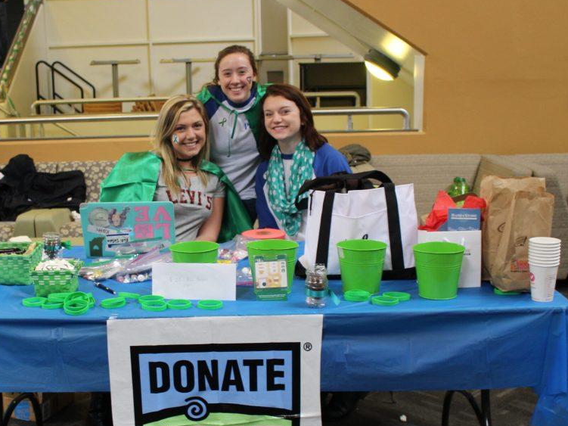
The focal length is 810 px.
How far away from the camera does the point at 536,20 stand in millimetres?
5494

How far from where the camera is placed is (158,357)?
2055 mm

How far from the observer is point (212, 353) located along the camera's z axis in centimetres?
206

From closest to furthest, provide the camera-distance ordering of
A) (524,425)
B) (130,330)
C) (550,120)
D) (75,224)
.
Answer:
(130,330)
(524,425)
(75,224)
(550,120)

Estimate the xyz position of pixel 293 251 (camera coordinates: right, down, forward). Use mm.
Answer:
(27, 106, 2228)

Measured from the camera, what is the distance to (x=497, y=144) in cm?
563

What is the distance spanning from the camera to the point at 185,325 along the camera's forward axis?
2.03 m

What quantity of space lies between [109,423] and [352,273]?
47.1 inches

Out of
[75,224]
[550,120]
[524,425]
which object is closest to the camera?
[524,425]

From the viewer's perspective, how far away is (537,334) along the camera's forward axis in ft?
6.90

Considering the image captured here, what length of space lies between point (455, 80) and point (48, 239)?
3.71 meters

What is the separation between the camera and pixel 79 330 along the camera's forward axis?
6.66ft

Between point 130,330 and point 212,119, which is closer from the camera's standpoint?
point 130,330

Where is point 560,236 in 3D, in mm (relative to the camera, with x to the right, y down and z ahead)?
(1589, 137, 4763)

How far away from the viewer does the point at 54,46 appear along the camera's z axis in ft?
33.5

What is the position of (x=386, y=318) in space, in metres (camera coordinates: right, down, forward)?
(0.26, 0.27, 2.06)

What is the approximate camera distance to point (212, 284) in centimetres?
217

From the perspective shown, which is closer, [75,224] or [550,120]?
[75,224]

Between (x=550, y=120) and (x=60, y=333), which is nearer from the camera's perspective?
(x=60, y=333)

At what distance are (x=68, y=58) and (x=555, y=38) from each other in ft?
21.6

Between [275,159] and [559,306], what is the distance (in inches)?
50.9

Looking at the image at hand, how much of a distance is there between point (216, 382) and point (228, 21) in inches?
345

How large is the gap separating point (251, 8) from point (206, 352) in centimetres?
884
